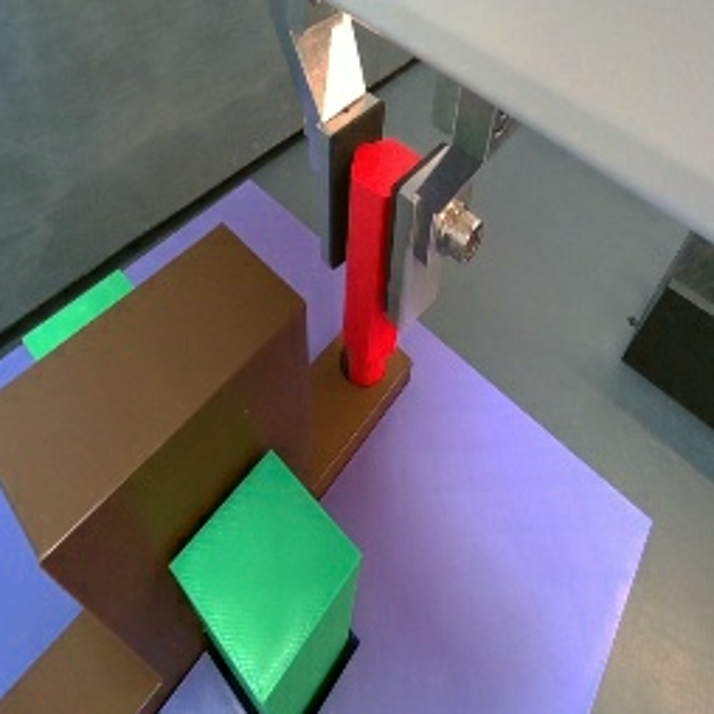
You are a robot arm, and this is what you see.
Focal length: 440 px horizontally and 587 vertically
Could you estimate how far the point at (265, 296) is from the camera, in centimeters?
9.8 centimeters

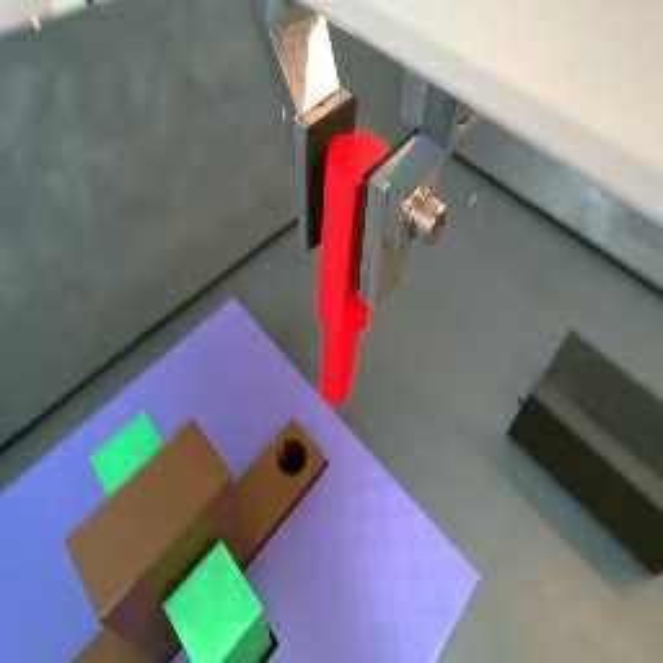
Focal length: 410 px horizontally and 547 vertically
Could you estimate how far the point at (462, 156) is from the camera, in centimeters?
53.1 centimeters

